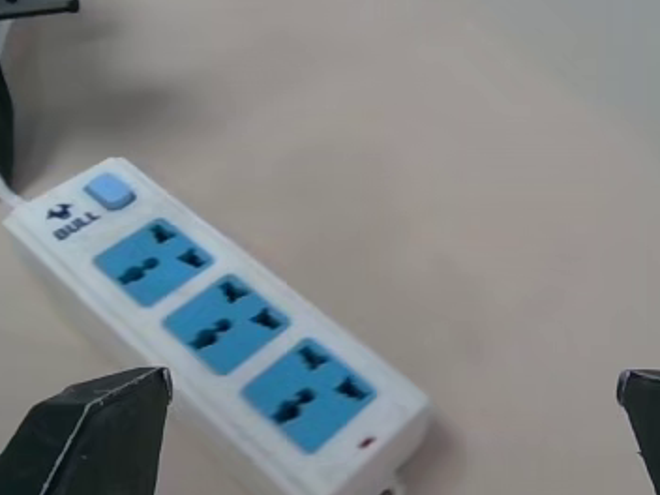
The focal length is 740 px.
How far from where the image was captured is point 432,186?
1.193 ft

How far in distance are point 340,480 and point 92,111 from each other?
25.0 cm

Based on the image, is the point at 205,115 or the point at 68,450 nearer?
the point at 68,450

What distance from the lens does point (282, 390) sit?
24.5cm

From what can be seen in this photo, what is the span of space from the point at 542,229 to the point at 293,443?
0.172 metres

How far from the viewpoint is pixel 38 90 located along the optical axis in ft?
1.311

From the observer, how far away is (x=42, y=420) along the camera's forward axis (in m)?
0.074

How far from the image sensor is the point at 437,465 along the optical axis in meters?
0.262

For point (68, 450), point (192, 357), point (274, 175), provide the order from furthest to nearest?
point (274, 175) → point (192, 357) → point (68, 450)

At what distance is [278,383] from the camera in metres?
0.247

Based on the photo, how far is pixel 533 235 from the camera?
34.3 cm

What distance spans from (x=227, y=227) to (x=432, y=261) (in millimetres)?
93

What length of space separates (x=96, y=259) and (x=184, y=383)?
0.067m

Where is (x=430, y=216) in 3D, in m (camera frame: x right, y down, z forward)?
(0.047, -0.014, 0.349)

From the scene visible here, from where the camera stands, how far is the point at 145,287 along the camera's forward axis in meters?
0.274

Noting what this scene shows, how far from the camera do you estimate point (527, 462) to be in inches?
10.38

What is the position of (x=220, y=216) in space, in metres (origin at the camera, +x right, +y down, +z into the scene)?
(-0.050, -0.014, 0.344)

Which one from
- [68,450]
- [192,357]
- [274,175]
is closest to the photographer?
[68,450]

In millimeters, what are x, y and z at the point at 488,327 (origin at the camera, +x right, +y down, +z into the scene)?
(66, 33, 305)

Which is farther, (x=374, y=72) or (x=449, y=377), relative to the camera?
(x=374, y=72)

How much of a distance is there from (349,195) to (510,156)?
0.088 meters

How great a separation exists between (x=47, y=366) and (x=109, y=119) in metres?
0.148

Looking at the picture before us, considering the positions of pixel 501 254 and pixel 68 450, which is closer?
pixel 68 450
